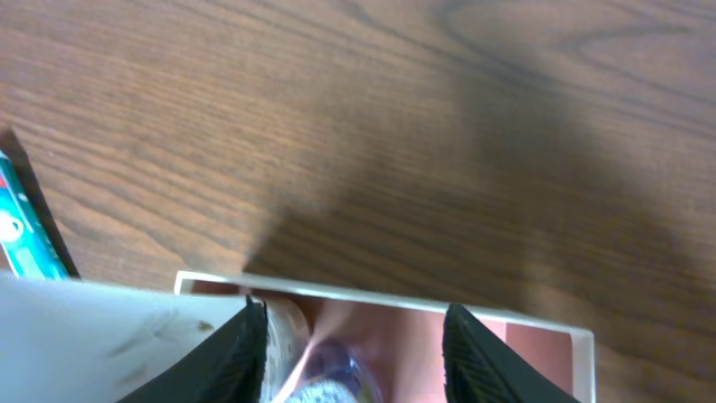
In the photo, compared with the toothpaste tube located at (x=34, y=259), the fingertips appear lower.
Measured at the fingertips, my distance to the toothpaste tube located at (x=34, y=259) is 26 centimeters.
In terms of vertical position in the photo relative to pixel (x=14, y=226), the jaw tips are further down.
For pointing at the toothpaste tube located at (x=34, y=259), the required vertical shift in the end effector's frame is down.
